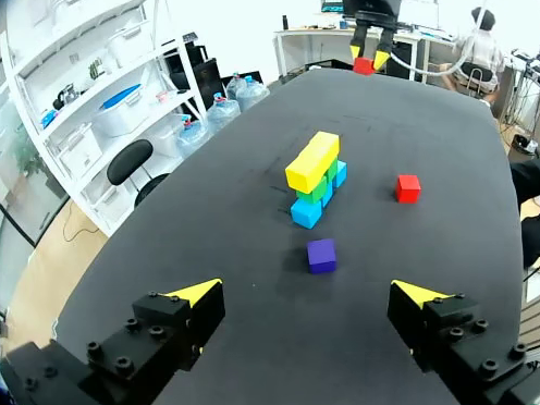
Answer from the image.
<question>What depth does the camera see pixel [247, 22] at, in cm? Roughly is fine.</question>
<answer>201 centimetres</answer>
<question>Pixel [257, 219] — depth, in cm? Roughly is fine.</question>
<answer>34 centimetres</answer>
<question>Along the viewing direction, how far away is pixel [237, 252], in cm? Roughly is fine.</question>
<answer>31 centimetres</answer>
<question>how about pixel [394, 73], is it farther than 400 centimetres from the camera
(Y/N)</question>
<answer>N</answer>
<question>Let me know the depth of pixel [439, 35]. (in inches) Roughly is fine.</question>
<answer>57 inches</answer>
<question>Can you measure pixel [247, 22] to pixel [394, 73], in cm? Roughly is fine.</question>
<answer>175 centimetres</answer>
